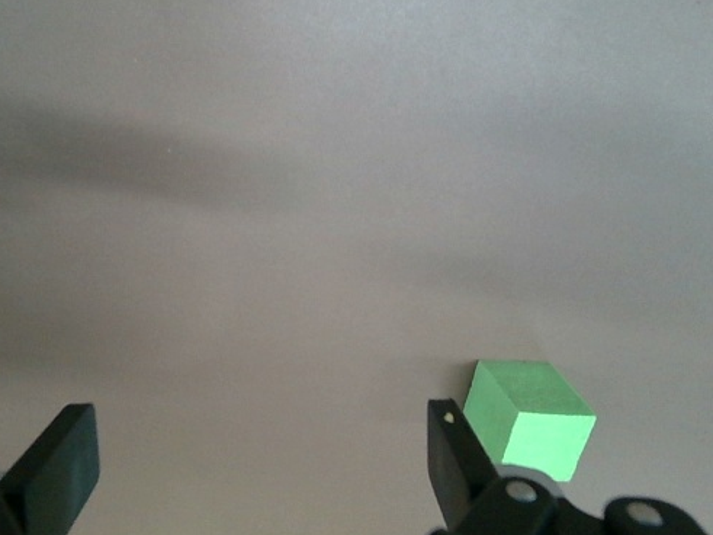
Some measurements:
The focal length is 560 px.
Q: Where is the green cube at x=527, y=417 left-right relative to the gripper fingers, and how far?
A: Right: 16.3 centimeters
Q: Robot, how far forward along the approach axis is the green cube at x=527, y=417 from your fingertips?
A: 19.5 centimeters
